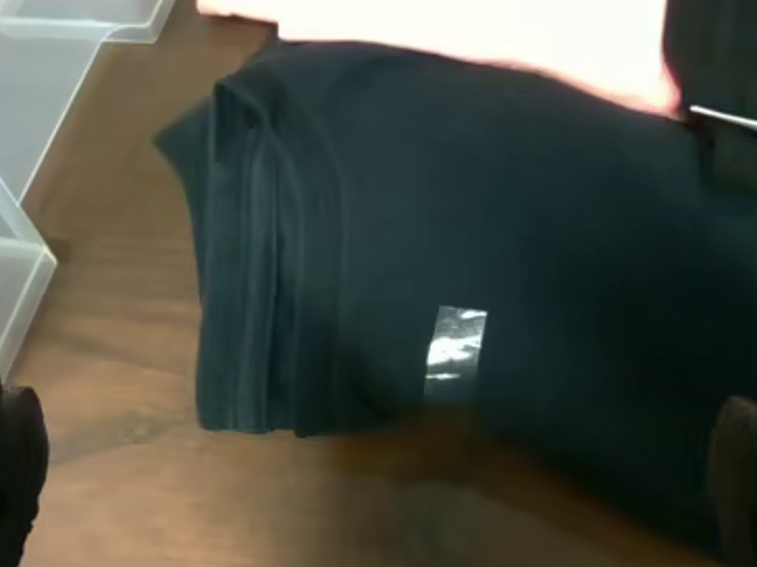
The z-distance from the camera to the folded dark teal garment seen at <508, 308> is 16.7cm.
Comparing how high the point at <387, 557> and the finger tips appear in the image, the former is lower.
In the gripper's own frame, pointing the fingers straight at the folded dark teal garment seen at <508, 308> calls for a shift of 3.2cm to the right and 2.2cm down.
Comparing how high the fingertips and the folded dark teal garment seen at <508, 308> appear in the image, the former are lower.
